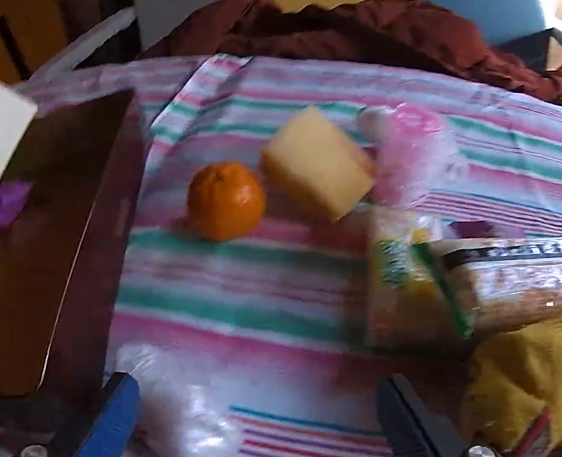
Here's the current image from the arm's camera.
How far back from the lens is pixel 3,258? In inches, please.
Close to 10.2 inches.

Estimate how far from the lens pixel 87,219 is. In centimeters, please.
Roughly 19.1 centimeters.

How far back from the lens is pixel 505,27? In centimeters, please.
70.8 centimeters from the camera.

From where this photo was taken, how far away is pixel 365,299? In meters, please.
Maybe 0.209 meters.

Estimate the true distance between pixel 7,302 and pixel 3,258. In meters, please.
About 0.053 meters, straight-line.

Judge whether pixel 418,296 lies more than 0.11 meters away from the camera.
yes

